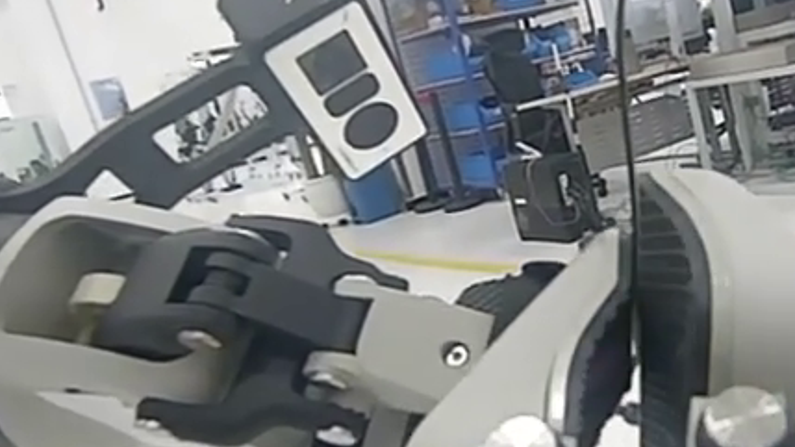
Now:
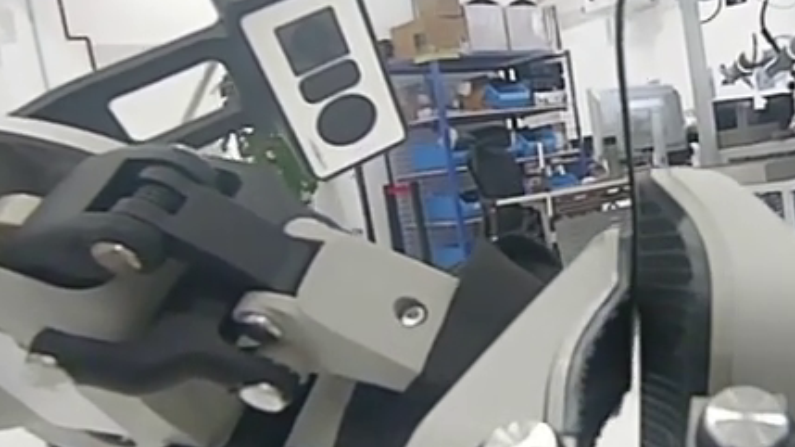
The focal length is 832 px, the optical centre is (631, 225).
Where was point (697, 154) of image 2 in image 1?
[715, 41]
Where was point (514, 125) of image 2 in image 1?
[526, 25]
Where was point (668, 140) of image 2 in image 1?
[683, 28]
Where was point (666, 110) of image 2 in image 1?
out of view
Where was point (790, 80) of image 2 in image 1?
out of view
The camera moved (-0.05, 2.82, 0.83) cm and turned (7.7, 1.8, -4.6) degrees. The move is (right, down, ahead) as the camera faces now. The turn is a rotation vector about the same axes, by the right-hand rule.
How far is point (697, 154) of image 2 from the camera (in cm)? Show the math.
In image 1: (715, 41)
Lens distortion: small
Without the rotation = (715, 41) rotated by (-7.7, -1.8, 4.6) degrees = (697, 162)
Disparity in y = 162 − 154 = 8 px, too small to triangulate
Depth ≈ 487.2 cm
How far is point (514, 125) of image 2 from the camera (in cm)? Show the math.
In image 1: (526, 25)
Lens distortion: small
Without the rotation = (526, 25) rotated by (-7.7, -1.8, 4.6) degrees = (514, 131)
Disparity in y = 131 − 125 = 6 px, too small to triangulate
Depth ≈ 558.1 cm
